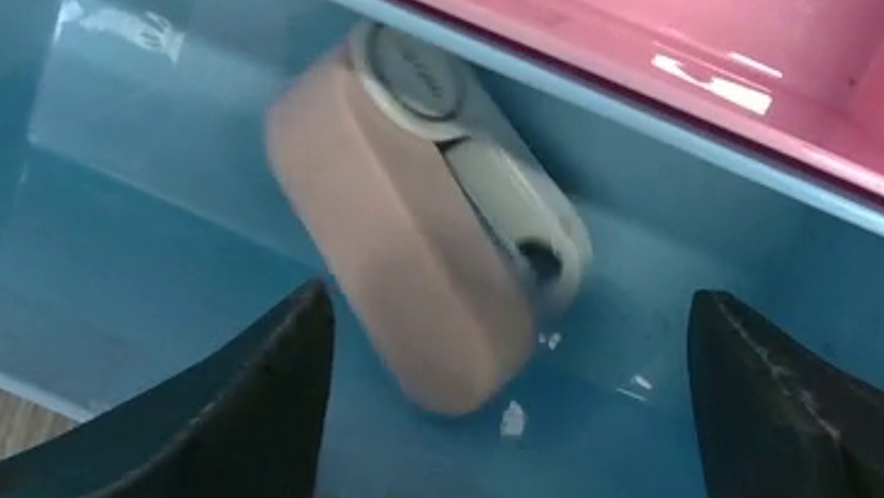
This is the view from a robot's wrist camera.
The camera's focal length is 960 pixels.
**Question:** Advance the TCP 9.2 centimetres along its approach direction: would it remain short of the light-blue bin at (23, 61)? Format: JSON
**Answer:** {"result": false}

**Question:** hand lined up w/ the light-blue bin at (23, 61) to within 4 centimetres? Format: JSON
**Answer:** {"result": false}

